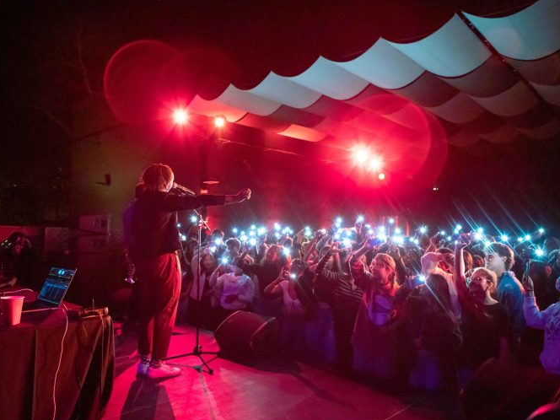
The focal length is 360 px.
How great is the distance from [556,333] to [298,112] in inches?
176

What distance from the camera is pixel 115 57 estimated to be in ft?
21.6

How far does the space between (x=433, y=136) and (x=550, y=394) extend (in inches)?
208

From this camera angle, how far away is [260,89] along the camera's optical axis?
188 inches

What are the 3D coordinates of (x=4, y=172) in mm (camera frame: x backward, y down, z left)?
(-9171, -926, 6777)

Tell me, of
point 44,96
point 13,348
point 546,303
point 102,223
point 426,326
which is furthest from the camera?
point 44,96

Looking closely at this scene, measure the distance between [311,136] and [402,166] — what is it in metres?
3.18

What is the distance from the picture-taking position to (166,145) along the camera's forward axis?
25.5 feet

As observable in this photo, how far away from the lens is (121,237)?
7711 mm

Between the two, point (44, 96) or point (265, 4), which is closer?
point (265, 4)

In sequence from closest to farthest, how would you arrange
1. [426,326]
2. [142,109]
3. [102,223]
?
[426,326] < [142,109] < [102,223]

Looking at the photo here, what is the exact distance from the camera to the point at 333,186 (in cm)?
1108

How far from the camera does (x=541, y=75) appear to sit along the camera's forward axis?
3.64 m

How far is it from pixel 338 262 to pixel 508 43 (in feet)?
9.21

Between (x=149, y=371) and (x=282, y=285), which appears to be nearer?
(x=149, y=371)

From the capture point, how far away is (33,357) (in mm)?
1904

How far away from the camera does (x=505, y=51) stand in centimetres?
335

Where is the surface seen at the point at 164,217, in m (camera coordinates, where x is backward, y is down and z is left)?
(-3.21, 0.06, 1.00)

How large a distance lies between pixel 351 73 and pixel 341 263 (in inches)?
94.3

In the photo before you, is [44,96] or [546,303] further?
[44,96]

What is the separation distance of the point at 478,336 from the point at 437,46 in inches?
104

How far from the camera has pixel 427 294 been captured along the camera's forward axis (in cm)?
323

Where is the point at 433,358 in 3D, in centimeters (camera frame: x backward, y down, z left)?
(-326, 135, -140)
